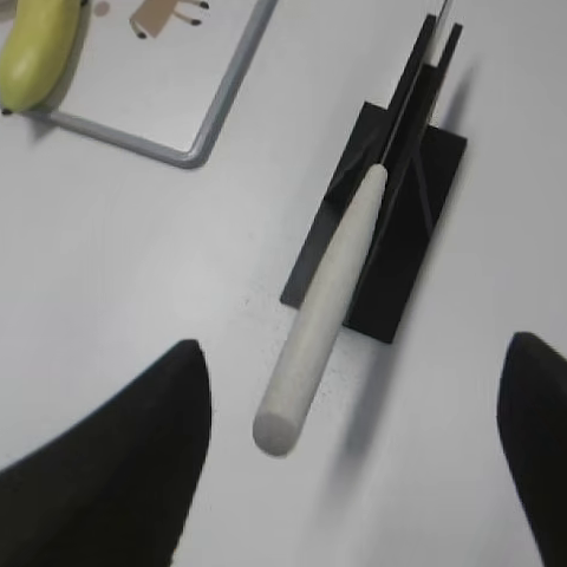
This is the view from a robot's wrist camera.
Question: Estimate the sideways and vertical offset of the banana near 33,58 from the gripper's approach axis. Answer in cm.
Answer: 20.2 centimeters to the left / 3.7 centimeters up

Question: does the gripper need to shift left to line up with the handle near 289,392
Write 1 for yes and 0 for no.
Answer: 1

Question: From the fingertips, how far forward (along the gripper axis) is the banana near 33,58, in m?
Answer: 0.299 meters

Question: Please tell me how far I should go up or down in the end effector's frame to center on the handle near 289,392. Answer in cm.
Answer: 6.4 centimeters down

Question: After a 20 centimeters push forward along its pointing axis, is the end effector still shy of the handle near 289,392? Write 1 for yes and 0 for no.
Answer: 0

